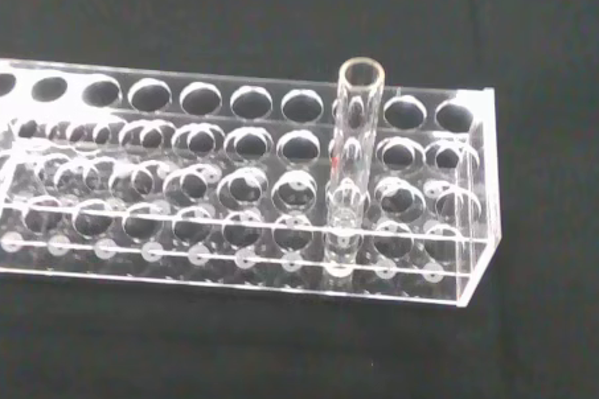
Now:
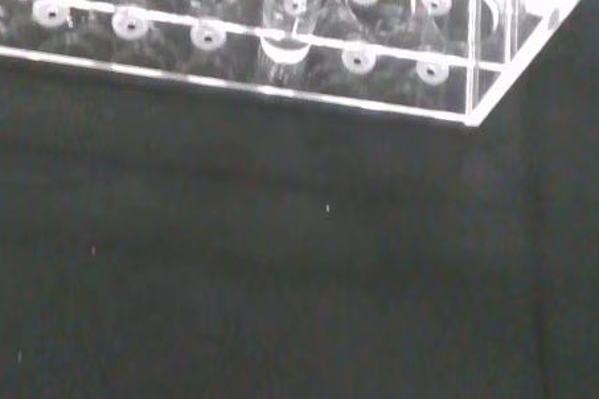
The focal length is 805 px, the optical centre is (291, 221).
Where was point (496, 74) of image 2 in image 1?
[468, 278]
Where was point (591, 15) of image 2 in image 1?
[535, 227]
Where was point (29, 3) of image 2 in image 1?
[186, 257]
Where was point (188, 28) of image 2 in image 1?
[280, 264]
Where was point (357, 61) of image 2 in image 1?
[384, 274]
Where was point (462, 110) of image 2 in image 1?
[454, 298]
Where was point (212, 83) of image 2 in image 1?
[295, 291]
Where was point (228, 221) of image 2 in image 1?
[310, 375]
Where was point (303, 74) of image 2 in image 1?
[351, 283]
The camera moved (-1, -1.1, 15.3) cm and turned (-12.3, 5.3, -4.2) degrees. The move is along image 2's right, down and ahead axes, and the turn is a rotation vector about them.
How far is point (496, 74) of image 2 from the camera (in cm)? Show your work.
In image 1: (468, 278)
Lens distortion: small
Without the rotation = (468, 278) rotated by (12.3, -5.3, 4.2) degrees = (394, 115)
Parallax in x = 394 − 496 = -102 px
Pixels from centre = 394 − 291 = 103 px
Depth = (focal length × move right − pixels from centre × move ahead) ÷ parallax = (805 × (-1) − 103 × 15.3) ÷ (-102) = (-805 − 1575.9) ÷ (-102) = -2380.9 ÷ (-102) = 23.3 cm
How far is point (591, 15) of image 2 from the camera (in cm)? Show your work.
In image 1: (535, 227)
Lens distortion: small
Without the rotation = (535, 227) rotated by (12.3, -5.3, 4.2) degrees = (465, 69)
Parallax in x = 465 − 591 = -126 px
Pixels from centre = 465 − 291 = 174 px
Depth = (focal length × move right − pixels from centre × move ahead) ÷ parallax = (805 × (-1) − 174 × 15.3) ÷ (-126) = (-805 − 2662.2) ÷ (-126) = -3467.2 ÷ (-126) = 27.5 cm
